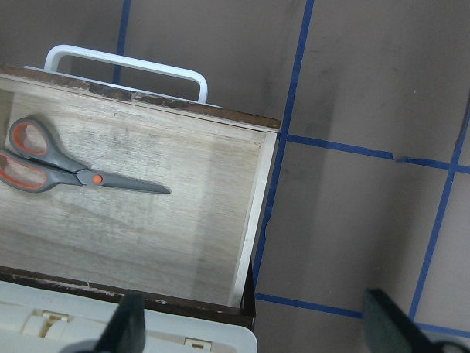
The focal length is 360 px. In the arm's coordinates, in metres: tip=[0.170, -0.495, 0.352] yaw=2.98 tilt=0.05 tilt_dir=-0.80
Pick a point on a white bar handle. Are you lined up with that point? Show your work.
White bar handle: pixel (58, 51)
Going straight down, the gripper lands at: (245, 207)
Offset right in the image ≈ -0.184 m
Offset up in the image ≈ 0.164 m
Image right, in the arm's axes = (cos(yaw), sin(yaw)) = (cos(2.98), sin(2.98)) = (-0.987, 0.161)
Image up, in the arm's axes = (-sin(yaw), cos(yaw)) = (-0.161, -0.987)
Move = offset right · image right + offset up · image up = -0.184 · (-0.987, 0.161) + 0.164 · (-0.161, -0.987) = (0.155, -0.191) m
Goal = tip + move = (0.170, -0.495) + (0.155, -0.191) = (0.325, -0.686) m
Distance to move = √(0.155² + (-0.191)²) = 0.246 m
Lined up (within 0.02 m)? 0.246 ≥ 0.02, so no
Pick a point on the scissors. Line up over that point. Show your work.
Scissors: pixel (51, 167)
Going straight down, the gripper lands at: (245, 207)
Offset right in the image ≈ -0.211 m
Offset up in the image ≈ 0.046 m
Image right, in the arm's axes = (cos(yaw), sin(yaw)) = (cos(2.98), sin(2.98)) = (-0.987, 0.161)
Image up, in the arm's axes = (-sin(yaw), cos(yaw)) = (-0.161, -0.987)
Move = offset right · image right + offset up · image up = -0.211 · (-0.987, 0.161) + 0.046 · (-0.161, -0.987) = (0.201, -0.079) m
Goal = tip + move = (0.170, -0.495) + (0.201, -0.079) = (0.371, -0.574) m
Distance to move = √(0.201² + (-0.079)²) = 0.216 m
Already lined up (within 0.02 m)? 0.216 ≥ 0.02, so no
